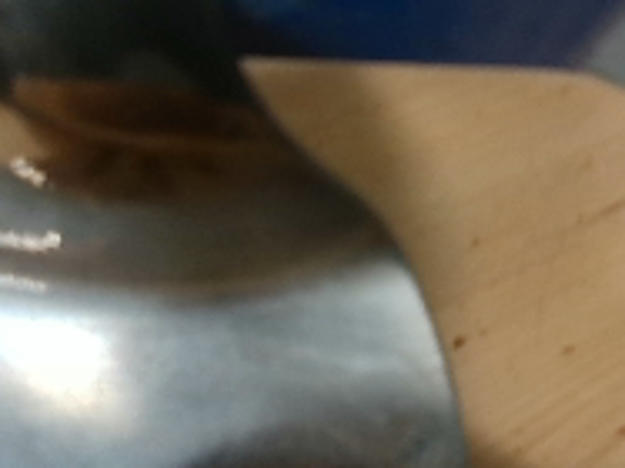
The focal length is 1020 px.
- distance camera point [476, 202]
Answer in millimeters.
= 120
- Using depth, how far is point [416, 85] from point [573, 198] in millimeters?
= 25
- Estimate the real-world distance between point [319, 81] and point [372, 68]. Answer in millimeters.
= 6
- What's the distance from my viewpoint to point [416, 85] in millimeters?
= 115
